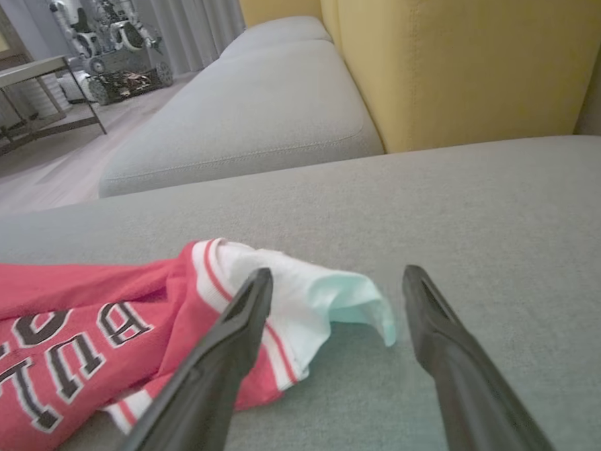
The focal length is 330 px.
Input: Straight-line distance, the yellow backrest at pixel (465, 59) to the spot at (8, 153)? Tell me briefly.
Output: 292.0 cm
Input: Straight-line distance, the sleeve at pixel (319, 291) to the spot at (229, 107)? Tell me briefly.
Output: 66.6 cm
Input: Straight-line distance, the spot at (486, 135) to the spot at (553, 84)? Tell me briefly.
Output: 11.3 cm
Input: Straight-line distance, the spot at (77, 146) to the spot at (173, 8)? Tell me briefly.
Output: 199.5 cm
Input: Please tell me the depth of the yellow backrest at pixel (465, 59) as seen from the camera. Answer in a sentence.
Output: I'd estimate 45.3 cm.
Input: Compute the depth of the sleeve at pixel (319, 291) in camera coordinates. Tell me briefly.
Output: Maybe 17.2 cm.
